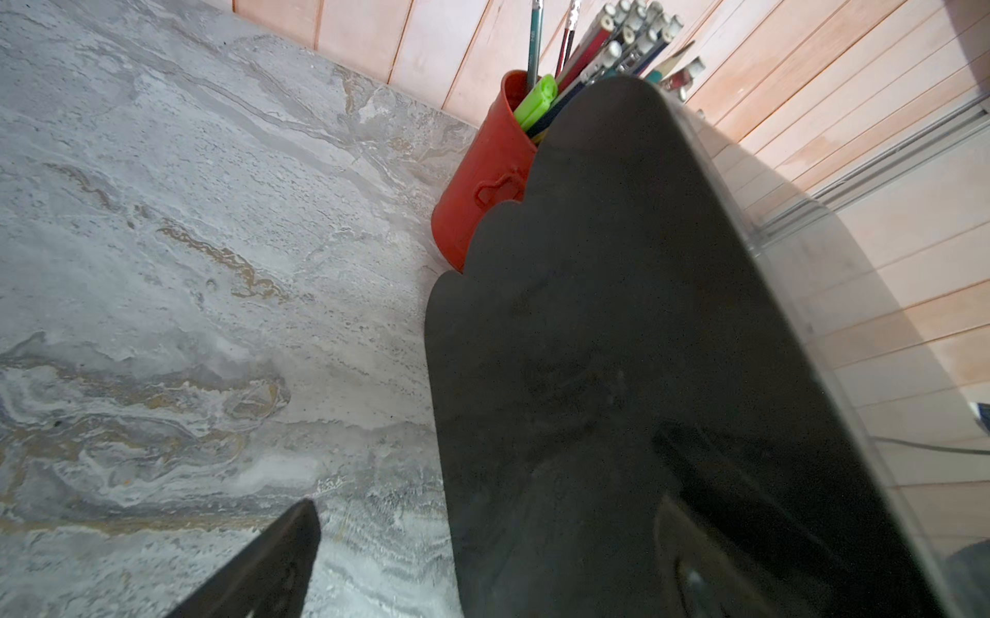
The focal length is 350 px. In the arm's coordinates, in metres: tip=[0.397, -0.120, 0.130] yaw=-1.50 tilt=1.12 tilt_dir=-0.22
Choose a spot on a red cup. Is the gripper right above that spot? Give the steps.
Red cup: pixel (482, 176)
Going straight down, the gripper lands at: (374, 532)
Offset right in the image ≈ 0.017 m
Offset up in the image ≈ 0.189 m
Image right, in the arm's axes = (cos(yaw), sin(yaw)) = (cos(-1.50), sin(-1.50)) = (0.071, -0.997)
Image up, in the arm's axes = (-sin(yaw), cos(yaw)) = (0.997, 0.071)
Move = offset right × image right + offset up × image up = 0.017 × (0.071, -0.997) + 0.189 × (0.997, 0.071) = (0.190, -0.004) m
New position = tip + move = (0.397, -0.120) + (0.190, -0.004) = (0.587, -0.124) m
Distance to move = √(0.190² + (-0.004)²) = 0.190 m
Lined up (within 0.02 m)? 0.190 ≥ 0.02, so no
